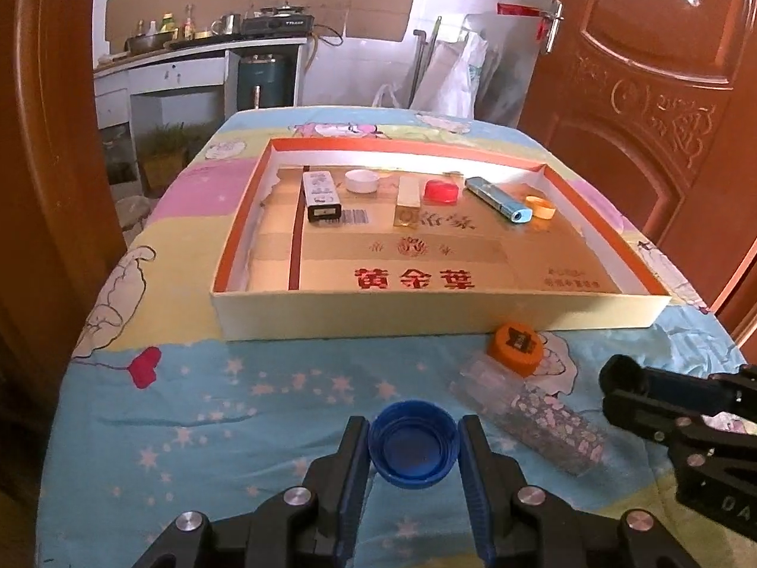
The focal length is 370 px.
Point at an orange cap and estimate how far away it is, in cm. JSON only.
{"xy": [519, 347], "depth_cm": 19.1}
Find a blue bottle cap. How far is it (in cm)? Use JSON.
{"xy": [414, 455], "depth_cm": 12.1}
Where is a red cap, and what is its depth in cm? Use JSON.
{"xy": [440, 192], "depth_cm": 30.1}
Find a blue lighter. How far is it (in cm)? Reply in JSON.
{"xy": [497, 199], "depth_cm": 30.7}
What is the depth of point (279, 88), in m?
1.30
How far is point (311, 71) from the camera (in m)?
1.52
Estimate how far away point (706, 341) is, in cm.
25.6
